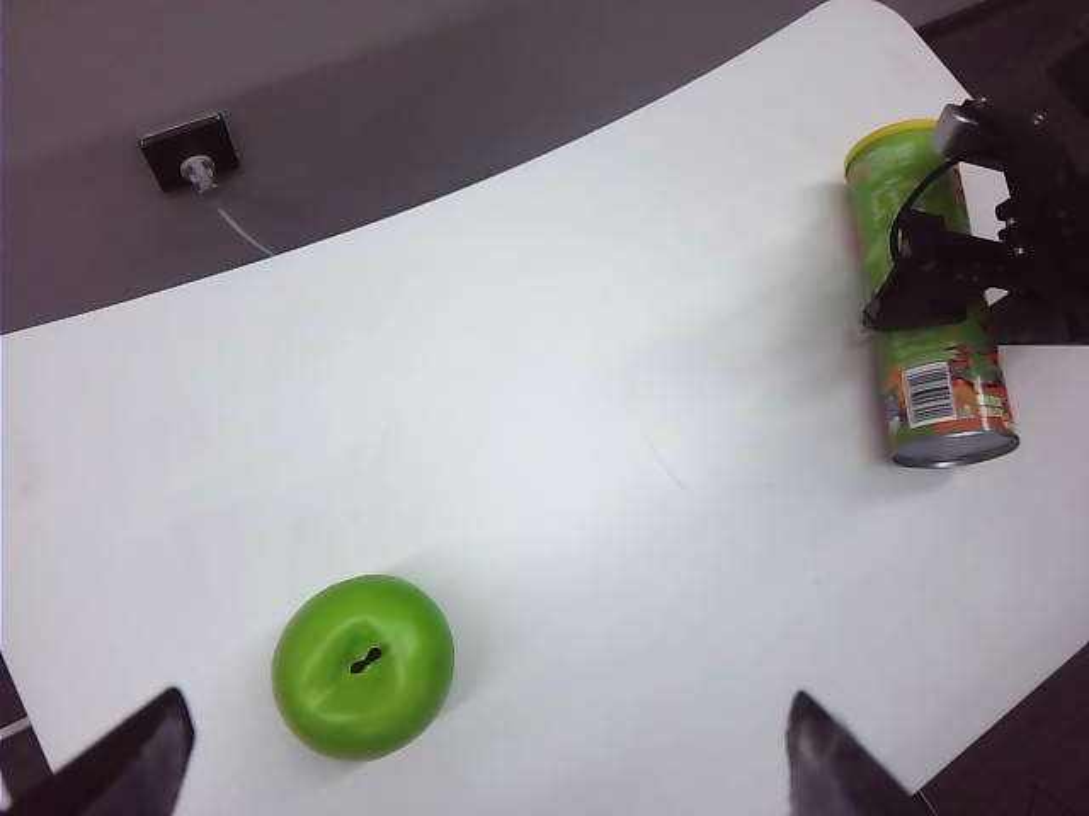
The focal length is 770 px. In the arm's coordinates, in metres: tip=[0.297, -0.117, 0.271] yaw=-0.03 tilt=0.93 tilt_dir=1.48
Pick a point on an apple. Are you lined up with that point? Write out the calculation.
Apple: at (363, 663)
Spot straight below the gripper: (474, 750)
Gap right in the picture ≈ -0.050 m
Gap up in the picture ≈ 0.032 m
Picture right, in the arm's axes = (cos(yaw), sin(yaw)) = (cos(-0.03), sin(-0.03)) = (1.000, -0.030)
Picture up, in the arm's axes = (-sin(yaw), cos(yaw)) = (0.030, 1.000)
Move = gap right × picture right + gap up × picture up = -0.050 × (1.000, -0.030) + 0.032 × (0.030, 1.000) = (-0.049, 0.034) m
Goal = tip + move = (0.297, -0.117) + (-0.049, 0.034) = (0.248, -0.083) m
Length of the move = √((-0.049)² + 0.034²) = 0.060 m
Lined up (within 0.02 m)? 0.060 ≥ 0.02, so no
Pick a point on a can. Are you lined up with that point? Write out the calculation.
Can: at (933, 361)
Spot straight below the gripper: (474, 750)
Gap right in the picture ≈ 0.238 m
Gap up in the picture ≈ 0.203 m
Picture right, in the arm's axes = (cos(yaw), sin(yaw)) = (cos(-0.03), sin(-0.03)) = (1.000, -0.030)
Picture up, in the arm's axes = (-sin(yaw), cos(yaw)) = (0.030, 1.000)
Move = gap right × picture right + gap up × picture up = 0.238 × (1.000, -0.030) + 0.203 × (0.030, 1.000) = (0.244, 0.196) m
Goal = tip + move = (0.297, -0.117) + (0.244, 0.196) = (0.541, 0.079) m
Length of the move = √(0.244² + 0.196²) = 0.313 m
Lined up (within 0.02 m)? 0.313 ≥ 0.02, so no
